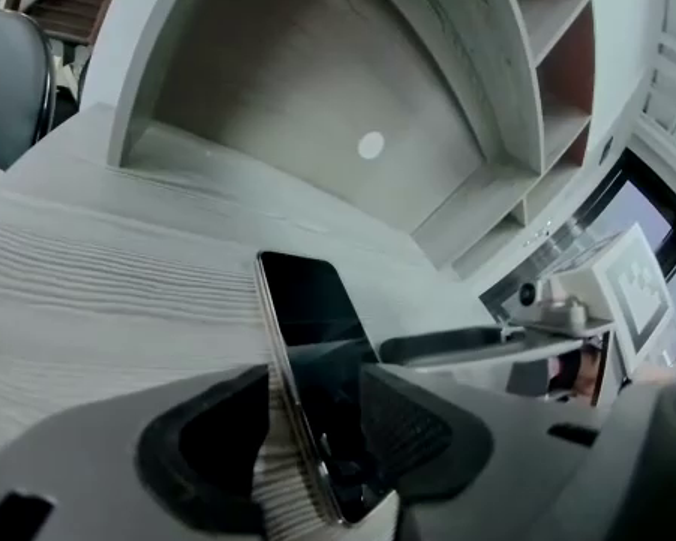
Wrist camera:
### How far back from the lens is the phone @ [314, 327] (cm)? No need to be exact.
Looks like 14 cm.

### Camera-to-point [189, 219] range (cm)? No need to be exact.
I'd estimate 14 cm.

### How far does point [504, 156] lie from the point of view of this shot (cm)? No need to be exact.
Roughly 44 cm from the viewpoint.

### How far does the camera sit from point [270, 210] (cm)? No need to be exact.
Roughly 22 cm.

